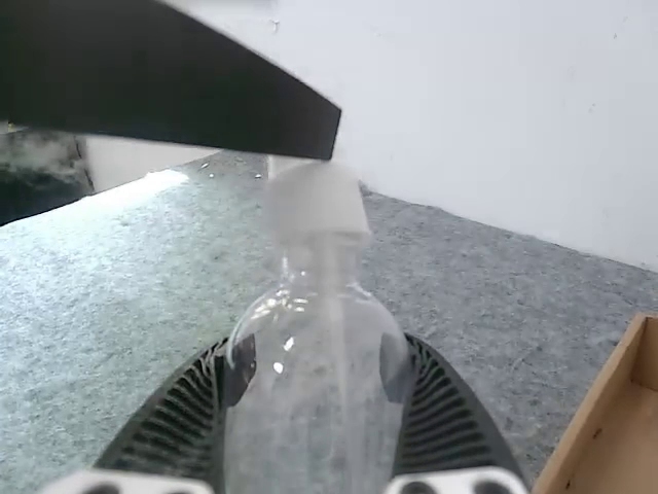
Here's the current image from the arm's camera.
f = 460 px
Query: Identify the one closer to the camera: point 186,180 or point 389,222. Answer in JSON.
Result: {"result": "point 389,222"}
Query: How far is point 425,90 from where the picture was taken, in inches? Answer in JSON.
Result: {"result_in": 18.9}
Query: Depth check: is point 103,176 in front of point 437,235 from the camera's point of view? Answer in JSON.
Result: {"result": false}
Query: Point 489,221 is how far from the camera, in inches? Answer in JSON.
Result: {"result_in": 18.9}
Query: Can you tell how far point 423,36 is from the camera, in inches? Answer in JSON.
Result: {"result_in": 18.2}
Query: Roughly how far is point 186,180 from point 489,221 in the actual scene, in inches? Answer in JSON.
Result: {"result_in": 15.0}
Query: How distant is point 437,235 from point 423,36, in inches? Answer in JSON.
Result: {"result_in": 7.8}
